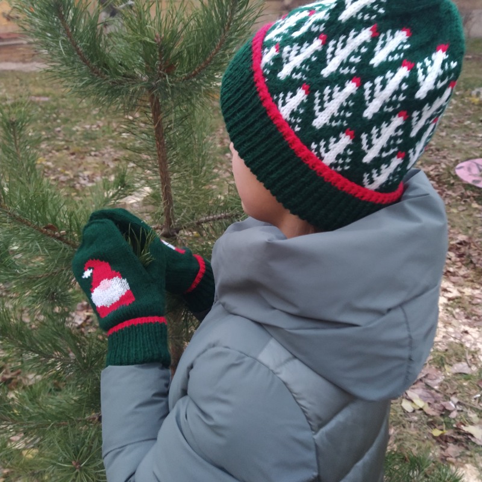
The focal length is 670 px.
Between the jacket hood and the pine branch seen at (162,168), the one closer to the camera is the jacket hood.
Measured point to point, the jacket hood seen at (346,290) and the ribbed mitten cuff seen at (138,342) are 29.7 centimeters apart.
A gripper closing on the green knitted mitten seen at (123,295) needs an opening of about 10.4 centimeters.
